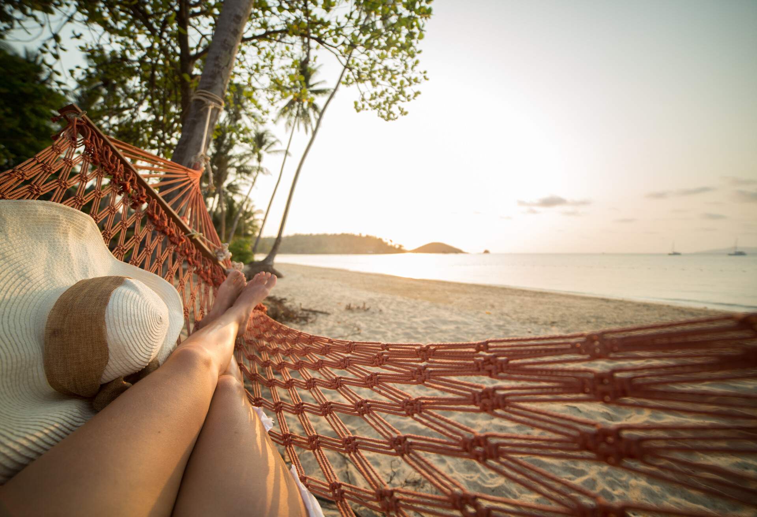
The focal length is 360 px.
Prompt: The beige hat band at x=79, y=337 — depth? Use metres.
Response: 0.547m, roughly.

